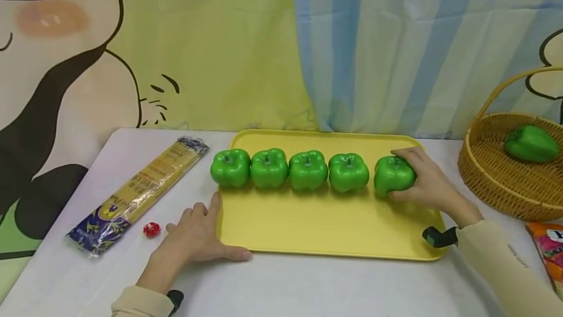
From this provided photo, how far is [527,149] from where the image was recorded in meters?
0.64

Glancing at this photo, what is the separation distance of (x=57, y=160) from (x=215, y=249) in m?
0.35

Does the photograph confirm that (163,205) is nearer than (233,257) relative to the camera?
No

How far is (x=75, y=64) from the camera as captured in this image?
60.7 centimetres

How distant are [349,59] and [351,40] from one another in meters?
0.04

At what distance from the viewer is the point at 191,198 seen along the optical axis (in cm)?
66.2

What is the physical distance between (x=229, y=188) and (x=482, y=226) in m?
0.44

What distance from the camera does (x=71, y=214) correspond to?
2.126 ft

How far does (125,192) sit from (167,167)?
90 mm

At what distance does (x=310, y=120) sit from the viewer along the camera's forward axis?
714 mm

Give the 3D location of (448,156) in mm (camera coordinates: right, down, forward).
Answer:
(379, -4, 716)

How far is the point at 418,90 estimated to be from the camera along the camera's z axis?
0.62 m

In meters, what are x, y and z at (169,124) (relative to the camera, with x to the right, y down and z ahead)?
(-0.266, -0.091, 0.784)

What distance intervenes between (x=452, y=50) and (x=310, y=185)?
37.8 centimetres

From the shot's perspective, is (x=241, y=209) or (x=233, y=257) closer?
(x=233, y=257)

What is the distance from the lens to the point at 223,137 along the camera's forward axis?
0.76 metres

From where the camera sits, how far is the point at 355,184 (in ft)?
1.94

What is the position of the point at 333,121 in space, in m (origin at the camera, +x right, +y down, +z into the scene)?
(0.116, -0.092, 0.709)

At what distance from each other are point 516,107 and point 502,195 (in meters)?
0.24

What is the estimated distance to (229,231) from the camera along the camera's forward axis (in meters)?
0.60

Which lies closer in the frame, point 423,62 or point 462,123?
point 423,62
